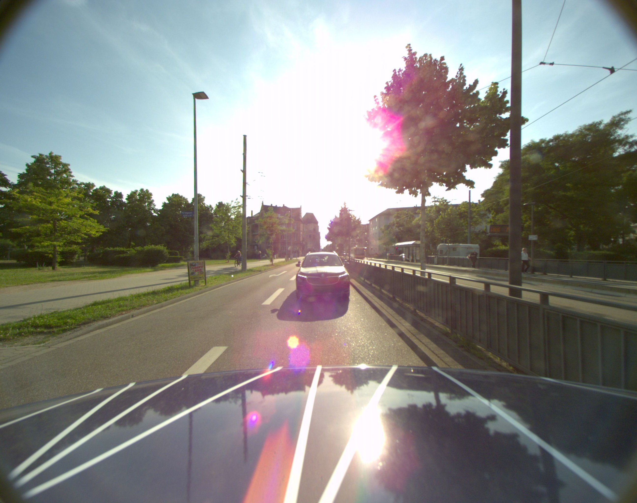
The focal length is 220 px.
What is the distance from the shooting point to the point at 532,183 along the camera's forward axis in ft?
61.6

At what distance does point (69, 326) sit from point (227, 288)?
5724mm

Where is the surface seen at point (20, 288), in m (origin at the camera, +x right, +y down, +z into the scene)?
(-12.82, 1.50, 9.59)

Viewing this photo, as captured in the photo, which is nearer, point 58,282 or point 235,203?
point 58,282

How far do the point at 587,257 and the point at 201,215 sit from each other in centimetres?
5305

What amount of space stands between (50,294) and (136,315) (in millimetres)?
5677

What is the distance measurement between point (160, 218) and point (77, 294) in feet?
115

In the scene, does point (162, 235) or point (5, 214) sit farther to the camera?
point (162, 235)

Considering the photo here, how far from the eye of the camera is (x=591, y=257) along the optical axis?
18749 millimetres

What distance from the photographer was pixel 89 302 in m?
7.25

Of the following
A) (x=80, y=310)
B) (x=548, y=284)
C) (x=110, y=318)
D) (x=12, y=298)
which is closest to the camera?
(x=110, y=318)

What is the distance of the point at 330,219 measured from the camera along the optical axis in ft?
77.8

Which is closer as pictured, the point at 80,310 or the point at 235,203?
the point at 80,310

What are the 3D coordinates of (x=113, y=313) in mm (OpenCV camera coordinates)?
(-5684, 1630, 6171)

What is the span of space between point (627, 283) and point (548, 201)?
12.0 meters

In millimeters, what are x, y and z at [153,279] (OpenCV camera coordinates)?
(-9659, 1474, 12978)

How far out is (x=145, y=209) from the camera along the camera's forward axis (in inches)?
1468

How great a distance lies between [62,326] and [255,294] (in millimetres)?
5112

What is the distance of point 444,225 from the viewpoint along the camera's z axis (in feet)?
76.1

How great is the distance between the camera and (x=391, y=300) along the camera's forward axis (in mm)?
6323

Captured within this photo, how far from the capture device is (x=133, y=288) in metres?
10.0

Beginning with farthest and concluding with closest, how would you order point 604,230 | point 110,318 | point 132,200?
point 132,200 → point 604,230 → point 110,318

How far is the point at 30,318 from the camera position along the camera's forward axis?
5.61 m
